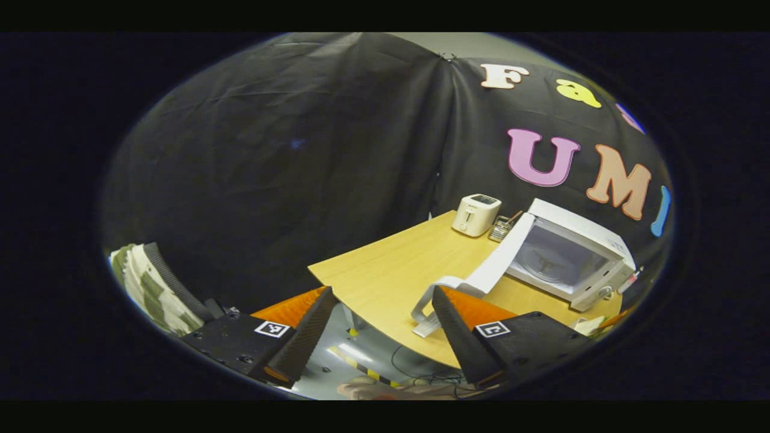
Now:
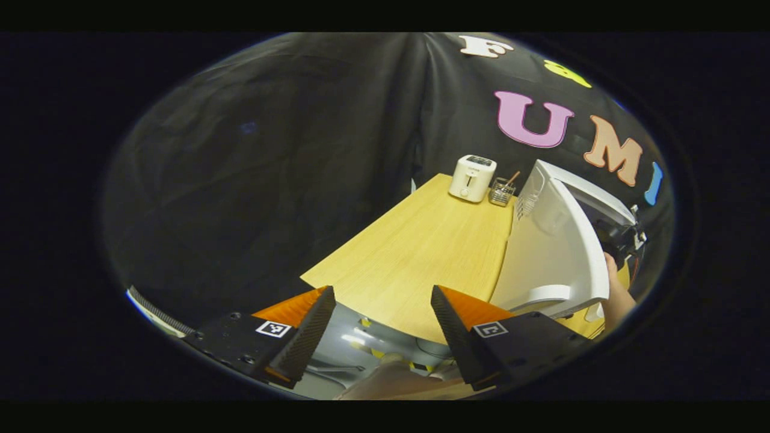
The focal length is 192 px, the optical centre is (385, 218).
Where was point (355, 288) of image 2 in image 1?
[346, 280]
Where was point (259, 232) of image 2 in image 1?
[289, 231]
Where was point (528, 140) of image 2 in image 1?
[534, 179]
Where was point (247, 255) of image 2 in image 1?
[275, 246]
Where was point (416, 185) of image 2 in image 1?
[431, 217]
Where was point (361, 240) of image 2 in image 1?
[364, 250]
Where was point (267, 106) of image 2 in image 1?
[312, 140]
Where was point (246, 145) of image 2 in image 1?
[293, 166]
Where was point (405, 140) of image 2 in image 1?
[425, 177]
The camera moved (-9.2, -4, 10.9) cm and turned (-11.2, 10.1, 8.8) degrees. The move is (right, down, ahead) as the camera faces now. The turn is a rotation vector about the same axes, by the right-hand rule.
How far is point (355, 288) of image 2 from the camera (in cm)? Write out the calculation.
Same point in image 1: (346, 280)
Lens distortion: too large to triangulate
Depth by eye ~ 31.3 cm
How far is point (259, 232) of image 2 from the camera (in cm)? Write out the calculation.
Same point in image 1: (289, 231)
Lens distortion: too large to triangulate
Depth by eye ~ 38.1 cm
